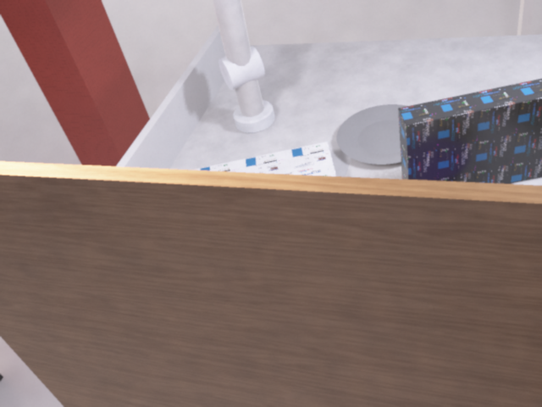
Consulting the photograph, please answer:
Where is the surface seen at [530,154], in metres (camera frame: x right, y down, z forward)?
(0.472, -0.089, 1.033)

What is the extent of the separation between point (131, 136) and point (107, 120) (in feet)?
0.543

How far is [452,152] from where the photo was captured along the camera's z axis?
1.016 meters

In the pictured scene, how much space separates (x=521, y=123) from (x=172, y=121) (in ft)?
2.459

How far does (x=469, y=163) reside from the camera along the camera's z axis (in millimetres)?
1036

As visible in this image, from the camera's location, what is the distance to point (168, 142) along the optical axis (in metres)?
1.315

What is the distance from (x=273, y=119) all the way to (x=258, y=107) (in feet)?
0.164

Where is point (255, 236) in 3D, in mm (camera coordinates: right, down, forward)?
(-15, 31, 539)

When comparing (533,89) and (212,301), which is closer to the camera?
(212,301)

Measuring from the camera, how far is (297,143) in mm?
1302

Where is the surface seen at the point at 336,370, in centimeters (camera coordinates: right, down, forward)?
(7.8, 19.7, 67.1)

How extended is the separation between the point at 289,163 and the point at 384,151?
21.4cm

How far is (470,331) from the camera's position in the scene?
0.546 metres

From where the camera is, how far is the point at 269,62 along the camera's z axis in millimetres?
1605

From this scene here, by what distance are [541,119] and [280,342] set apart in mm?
636

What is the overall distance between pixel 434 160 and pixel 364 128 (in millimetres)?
289

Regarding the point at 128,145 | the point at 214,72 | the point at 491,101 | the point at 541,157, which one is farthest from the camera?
the point at 128,145

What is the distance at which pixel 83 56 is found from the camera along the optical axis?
192.6 cm

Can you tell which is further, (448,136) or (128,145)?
(128,145)

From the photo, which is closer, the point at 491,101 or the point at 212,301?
the point at 212,301

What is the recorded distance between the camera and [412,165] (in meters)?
1.030

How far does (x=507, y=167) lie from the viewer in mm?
1049

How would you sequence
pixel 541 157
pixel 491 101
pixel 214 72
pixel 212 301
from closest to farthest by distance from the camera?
1. pixel 212 301
2. pixel 491 101
3. pixel 541 157
4. pixel 214 72
